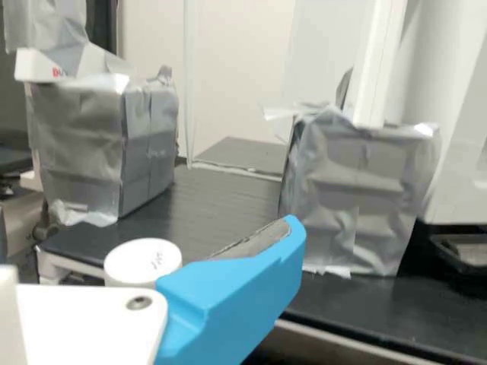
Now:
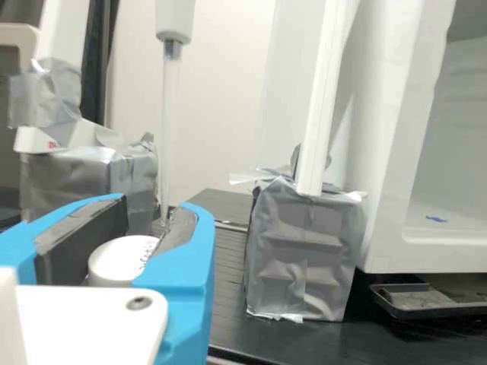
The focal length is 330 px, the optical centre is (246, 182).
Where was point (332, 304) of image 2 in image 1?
[386, 257]
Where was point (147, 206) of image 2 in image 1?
[168, 149]
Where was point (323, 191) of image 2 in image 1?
[384, 123]
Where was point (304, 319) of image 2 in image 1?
[352, 274]
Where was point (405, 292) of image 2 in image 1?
[470, 244]
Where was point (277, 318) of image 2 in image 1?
[321, 273]
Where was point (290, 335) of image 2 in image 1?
[338, 291]
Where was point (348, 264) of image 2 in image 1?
[409, 212]
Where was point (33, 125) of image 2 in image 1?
[32, 46]
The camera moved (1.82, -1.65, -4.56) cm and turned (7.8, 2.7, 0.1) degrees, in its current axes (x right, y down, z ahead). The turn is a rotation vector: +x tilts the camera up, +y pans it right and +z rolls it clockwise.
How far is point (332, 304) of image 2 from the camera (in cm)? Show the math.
Same point in image 1: (386, 257)
Lens distortion: small
With the camera's turn undone = (386, 257) rotated by (-7.8, -2.7, -0.1) degrees = (373, 304)
Disparity in x = 373 - 332 = 41 px
Pixels from centre = 373 - 246 = 127 px
Depth = (focal length * move right - pixels from centre * move ahead) / disparity = (330 * 1.82 - 127 * (-4.56)) / 41 = (600.6 - (-579.12)) / 41 = 1179.72 / 41 = 28.8 cm
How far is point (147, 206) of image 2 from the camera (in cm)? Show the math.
Same point in image 1: (168, 149)
Lens distortion: small
With the camera's turn undone = (168, 149) rotated by (-7.8, -2.7, -0.1) degrees = (152, 194)
Disparity in y = 194 - 206 = -12 px
Pixels from centre = 194 - 182 = 12 px
Depth = (focal length * move down - pixels from centre * move ahead) / disparity = (330 * (-1.65) - 12 * (-4.56)) / (-12) = (-544.5 - (-54.72)) / (-12) = -489.78 / (-12) = 40.8 cm
